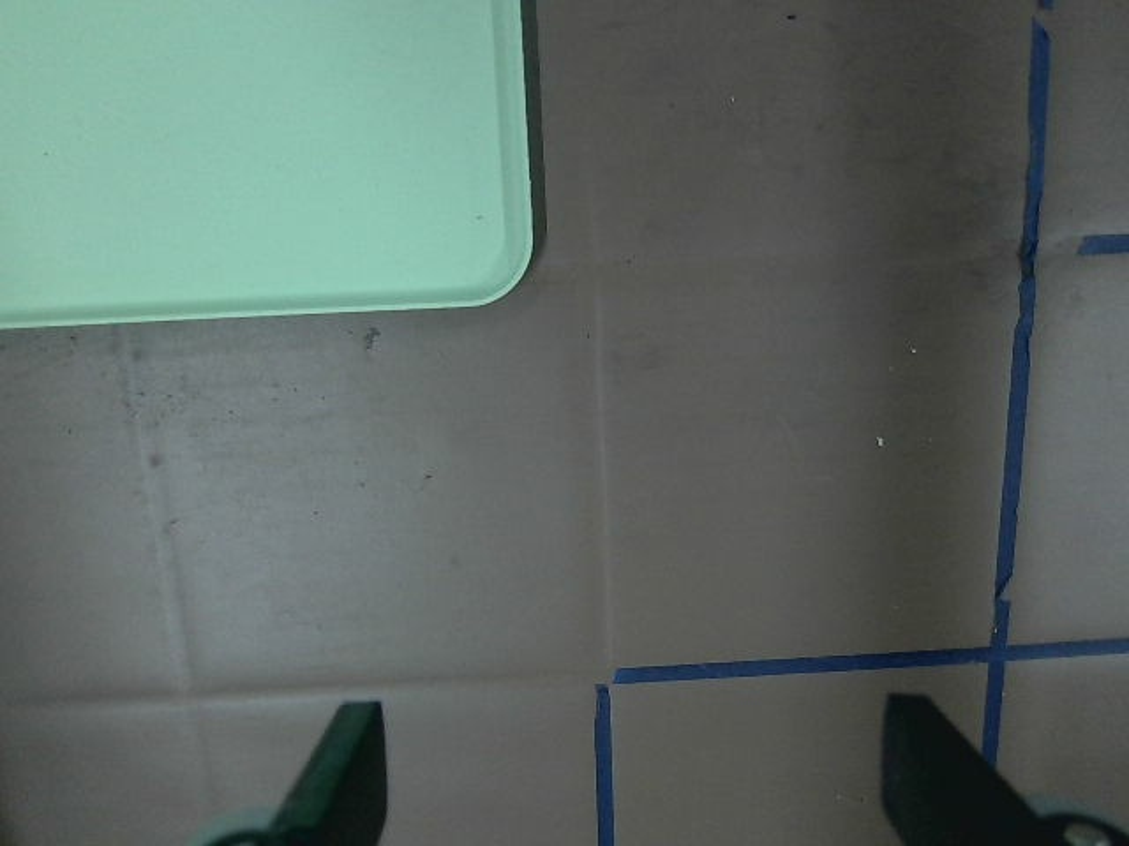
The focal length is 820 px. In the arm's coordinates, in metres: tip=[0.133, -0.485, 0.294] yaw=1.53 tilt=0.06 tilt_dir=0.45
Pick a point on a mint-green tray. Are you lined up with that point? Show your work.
Mint-green tray: at (214, 157)
Going straight down, the gripper lands at: (579, 448)
Gap right in the image ≈ -0.180 m
Gap up in the image ≈ 0.155 m
Image right, in the arm's axes = (cos(yaw), sin(yaw)) = (cos(1.53), sin(1.53)) = (0.041, 0.999)
Image up, in the arm's axes = (-sin(yaw), cos(yaw)) = (-0.999, 0.041)
Move = gap right × image right + gap up × image up = -0.180 × (0.041, 0.999) + 0.155 × (-0.999, 0.041) = (-0.162, -0.173) m
Target = tip + move = (0.133, -0.485) + (-0.162, -0.173) = (-0.029, -0.658) m
Distance to move = √((-0.162)² + (-0.173)²) = 0.237 m
Lined up (within 0.02 m)? 0.237 ≥ 0.02, so no
